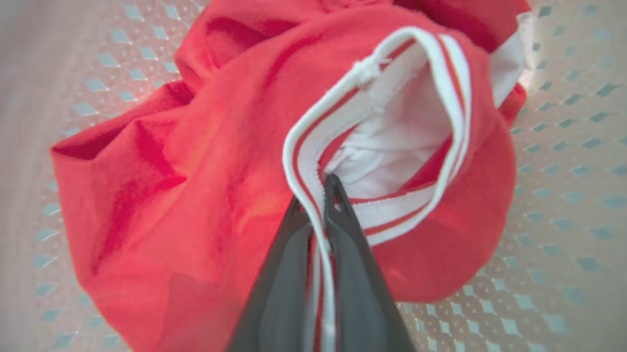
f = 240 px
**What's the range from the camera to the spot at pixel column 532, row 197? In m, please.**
0.126 metres

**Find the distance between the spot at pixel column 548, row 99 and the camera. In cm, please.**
13.3 centimetres

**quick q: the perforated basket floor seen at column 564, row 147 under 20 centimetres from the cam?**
yes

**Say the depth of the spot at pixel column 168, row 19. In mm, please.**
113 millimetres

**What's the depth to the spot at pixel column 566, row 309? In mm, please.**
89 millimetres

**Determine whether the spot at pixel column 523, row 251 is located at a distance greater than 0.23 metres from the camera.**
no

